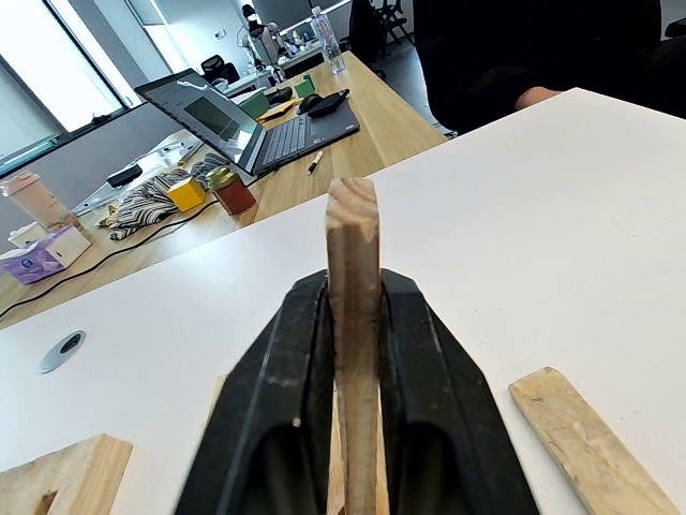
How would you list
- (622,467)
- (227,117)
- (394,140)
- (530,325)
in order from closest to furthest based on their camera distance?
(622,467) → (530,325) → (394,140) → (227,117)

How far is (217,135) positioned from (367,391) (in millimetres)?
733

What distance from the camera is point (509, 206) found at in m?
0.28

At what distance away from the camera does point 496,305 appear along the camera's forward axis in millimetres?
213

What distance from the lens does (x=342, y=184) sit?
0.08 metres

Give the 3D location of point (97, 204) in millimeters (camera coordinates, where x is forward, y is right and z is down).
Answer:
(1114, -862, -221)

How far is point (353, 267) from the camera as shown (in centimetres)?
7.3

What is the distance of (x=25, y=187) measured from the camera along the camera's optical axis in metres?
0.84

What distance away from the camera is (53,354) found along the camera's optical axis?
0.40m

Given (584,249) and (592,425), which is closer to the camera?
(592,425)

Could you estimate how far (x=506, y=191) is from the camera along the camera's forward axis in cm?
30.0

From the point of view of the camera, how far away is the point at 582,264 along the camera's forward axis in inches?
8.35

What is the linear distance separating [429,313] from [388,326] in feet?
0.03

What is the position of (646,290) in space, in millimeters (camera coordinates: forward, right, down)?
(183, 169, 12)

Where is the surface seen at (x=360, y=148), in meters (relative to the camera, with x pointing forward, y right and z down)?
(0.599, 0.021, -0.222)

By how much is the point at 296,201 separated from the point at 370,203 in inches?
18.39

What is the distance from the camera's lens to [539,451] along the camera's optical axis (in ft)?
0.47

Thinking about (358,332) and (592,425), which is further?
(592,425)

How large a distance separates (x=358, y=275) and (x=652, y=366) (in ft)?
0.55

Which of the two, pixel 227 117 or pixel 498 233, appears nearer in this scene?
pixel 498 233

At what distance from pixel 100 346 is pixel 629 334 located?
479 mm

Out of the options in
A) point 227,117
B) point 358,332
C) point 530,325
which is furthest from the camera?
point 227,117

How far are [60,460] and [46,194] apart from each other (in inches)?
38.04
